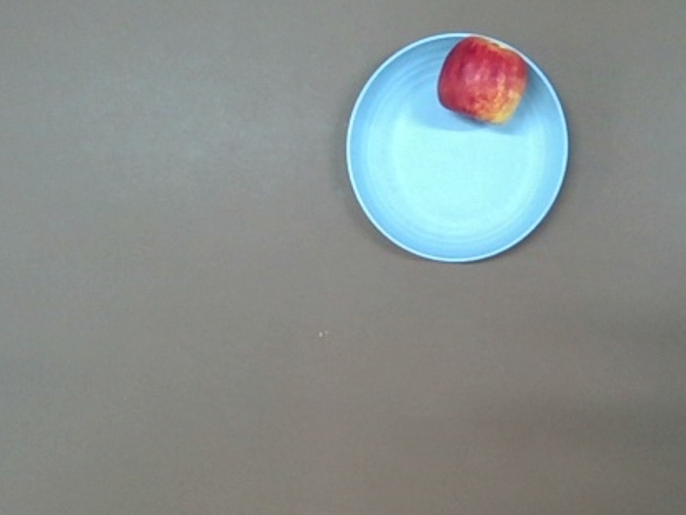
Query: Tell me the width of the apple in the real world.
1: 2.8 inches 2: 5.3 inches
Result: 1
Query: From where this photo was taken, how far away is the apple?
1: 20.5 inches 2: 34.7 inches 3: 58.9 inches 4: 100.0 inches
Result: 1
